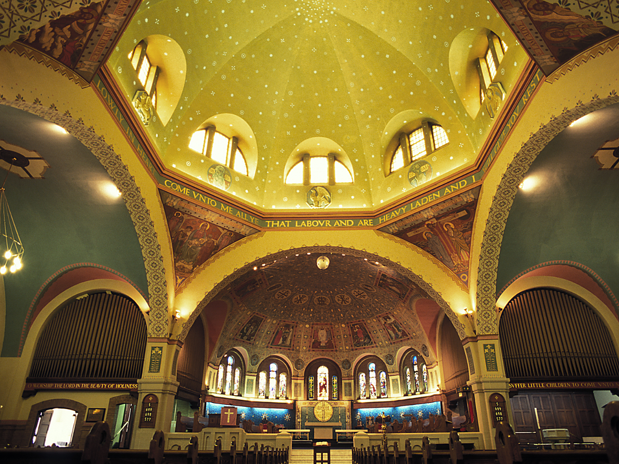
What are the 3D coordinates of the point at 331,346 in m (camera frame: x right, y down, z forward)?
(1.24, 6.44, 23.27)

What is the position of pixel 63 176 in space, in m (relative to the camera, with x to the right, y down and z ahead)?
(-6.81, -1.55, 11.40)

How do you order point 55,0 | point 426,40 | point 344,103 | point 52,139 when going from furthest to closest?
point 344,103 → point 426,40 → point 52,139 → point 55,0

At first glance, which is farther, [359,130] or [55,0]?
[359,130]

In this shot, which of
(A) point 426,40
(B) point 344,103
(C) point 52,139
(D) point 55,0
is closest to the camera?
(D) point 55,0

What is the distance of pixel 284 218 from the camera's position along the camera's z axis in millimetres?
15179

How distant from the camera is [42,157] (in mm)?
10683

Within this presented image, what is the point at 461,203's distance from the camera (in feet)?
42.7

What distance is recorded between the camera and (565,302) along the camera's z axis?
1522cm

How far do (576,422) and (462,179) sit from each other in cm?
945

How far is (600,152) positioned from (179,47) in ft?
38.6

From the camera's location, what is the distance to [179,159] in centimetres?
1347

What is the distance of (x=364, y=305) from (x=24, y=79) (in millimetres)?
16710

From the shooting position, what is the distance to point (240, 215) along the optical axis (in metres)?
14.5

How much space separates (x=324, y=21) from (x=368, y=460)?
13250 millimetres

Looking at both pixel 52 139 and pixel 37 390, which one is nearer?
pixel 52 139

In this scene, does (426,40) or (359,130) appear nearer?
(426,40)

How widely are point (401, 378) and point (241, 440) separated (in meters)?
11.2

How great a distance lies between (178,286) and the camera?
14184mm

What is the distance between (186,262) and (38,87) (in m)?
7.59

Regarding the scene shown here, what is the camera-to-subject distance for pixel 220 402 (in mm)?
19466

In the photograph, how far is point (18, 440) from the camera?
1387 centimetres

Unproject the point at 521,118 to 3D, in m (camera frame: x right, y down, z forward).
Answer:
(5.17, -2.76, 10.07)
